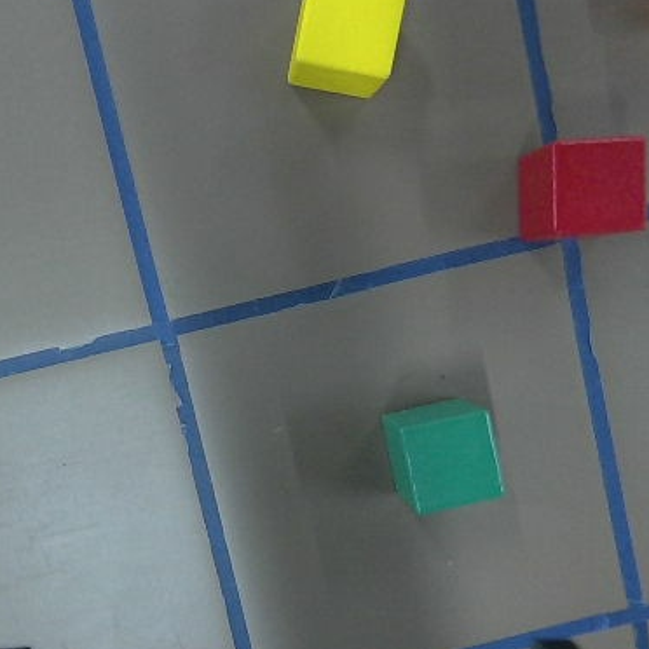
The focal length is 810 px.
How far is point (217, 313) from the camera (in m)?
0.477
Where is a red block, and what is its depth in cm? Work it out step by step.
Pixel: (581, 189)
Edges: (579, 140), (585, 234)
Apparent size = √((585 - 579)² + (234 - 140)²) = 94 px
True size ≈ 4.9 cm
Depth = focal length · true size / apparent size = 810 · 4.9 / 94 = 42.2 cm
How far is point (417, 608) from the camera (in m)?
0.497
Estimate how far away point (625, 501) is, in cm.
49.0
